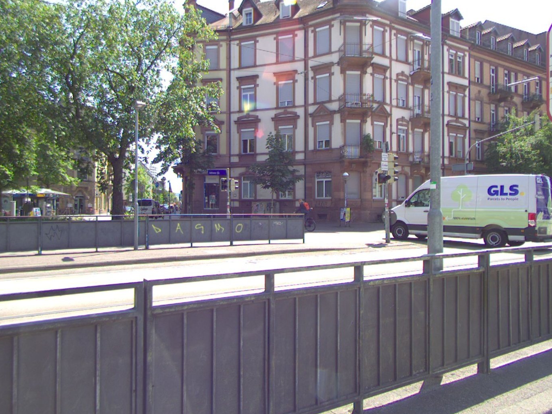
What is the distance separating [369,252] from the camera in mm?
12003

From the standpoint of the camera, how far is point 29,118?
18.3 meters

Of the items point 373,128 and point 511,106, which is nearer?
point 373,128

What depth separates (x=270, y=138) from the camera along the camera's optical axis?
32955mm

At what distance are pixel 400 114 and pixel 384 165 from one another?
64.3 feet

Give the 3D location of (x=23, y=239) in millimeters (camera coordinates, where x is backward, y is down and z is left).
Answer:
(-9600, 810, 6451)

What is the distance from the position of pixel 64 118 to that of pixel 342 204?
17927mm

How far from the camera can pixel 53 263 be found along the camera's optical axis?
8.36 metres

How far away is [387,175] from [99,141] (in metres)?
14.0

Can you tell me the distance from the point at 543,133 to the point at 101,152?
35.8 metres

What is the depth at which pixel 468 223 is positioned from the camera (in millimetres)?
15289

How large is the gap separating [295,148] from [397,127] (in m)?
8.74

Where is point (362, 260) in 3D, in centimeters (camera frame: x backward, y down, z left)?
(-1055, 131, -221)

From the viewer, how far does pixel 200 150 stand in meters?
30.3

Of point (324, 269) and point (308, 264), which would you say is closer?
point (324, 269)

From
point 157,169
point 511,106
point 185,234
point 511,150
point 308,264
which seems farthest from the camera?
point 511,106

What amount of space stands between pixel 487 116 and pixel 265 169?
24.1 metres

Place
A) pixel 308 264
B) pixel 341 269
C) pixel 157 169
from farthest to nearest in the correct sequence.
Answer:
pixel 157 169 > pixel 308 264 > pixel 341 269

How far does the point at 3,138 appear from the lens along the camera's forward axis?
17.5 meters

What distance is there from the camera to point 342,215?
2719 centimetres

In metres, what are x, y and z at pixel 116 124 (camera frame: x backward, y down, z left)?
(-19.78, -4.14, 8.25)

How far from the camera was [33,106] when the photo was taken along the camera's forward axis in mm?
18072
